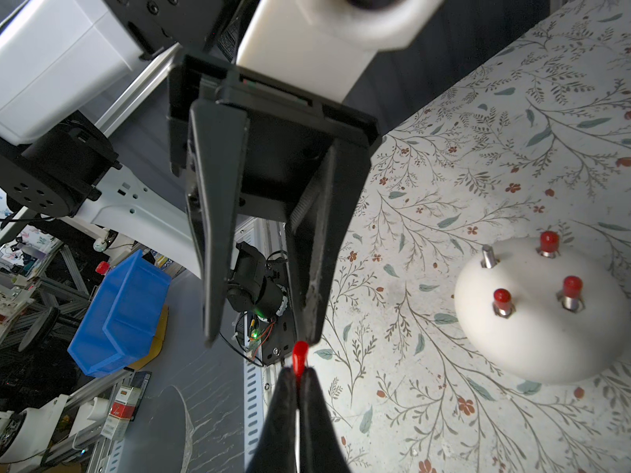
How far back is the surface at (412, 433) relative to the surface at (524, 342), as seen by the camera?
The surface at (412, 433) is 3.3 inches farther back.

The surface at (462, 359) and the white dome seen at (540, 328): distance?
Just about 4.8 inches.

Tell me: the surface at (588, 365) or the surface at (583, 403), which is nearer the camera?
The surface at (588, 365) sits closer.

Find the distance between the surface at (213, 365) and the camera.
20.6 inches or so.

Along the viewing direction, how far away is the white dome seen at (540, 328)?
It's 8.4 inches away.

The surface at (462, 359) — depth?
Roughly 12.4 inches from the viewpoint.

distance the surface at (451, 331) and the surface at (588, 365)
Best guess: 5.4 inches.

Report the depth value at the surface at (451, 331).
Maybe 13.2 inches.

